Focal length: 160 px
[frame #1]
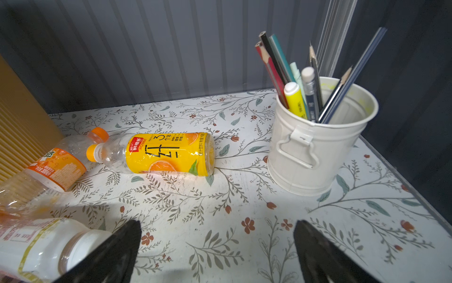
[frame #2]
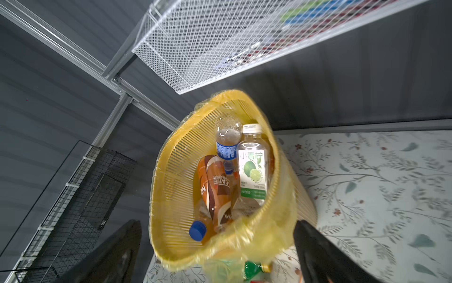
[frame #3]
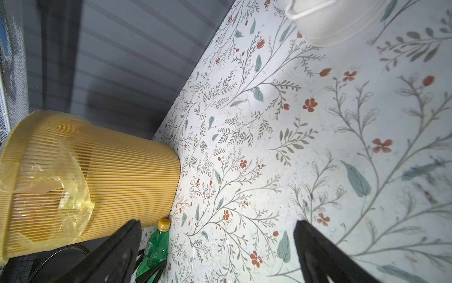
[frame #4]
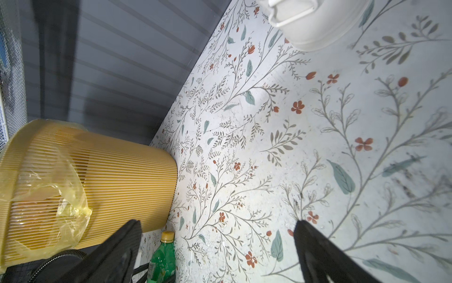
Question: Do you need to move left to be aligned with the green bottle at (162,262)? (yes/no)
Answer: Yes

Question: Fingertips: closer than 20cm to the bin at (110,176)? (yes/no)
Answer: No

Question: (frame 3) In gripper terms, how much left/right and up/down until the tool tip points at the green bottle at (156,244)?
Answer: Left by 15.6cm, down by 32.6cm

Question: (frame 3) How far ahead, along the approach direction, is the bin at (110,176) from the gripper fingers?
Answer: 19.7cm

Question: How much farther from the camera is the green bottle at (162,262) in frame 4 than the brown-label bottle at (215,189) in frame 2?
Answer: 6.3cm

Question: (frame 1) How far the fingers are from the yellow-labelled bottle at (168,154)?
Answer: 15.2cm

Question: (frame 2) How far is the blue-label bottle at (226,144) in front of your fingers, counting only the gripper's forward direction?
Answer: 23.3cm

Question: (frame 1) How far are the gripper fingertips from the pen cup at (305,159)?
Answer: 12.3cm

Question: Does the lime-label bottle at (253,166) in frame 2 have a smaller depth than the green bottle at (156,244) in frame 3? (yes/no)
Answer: Yes

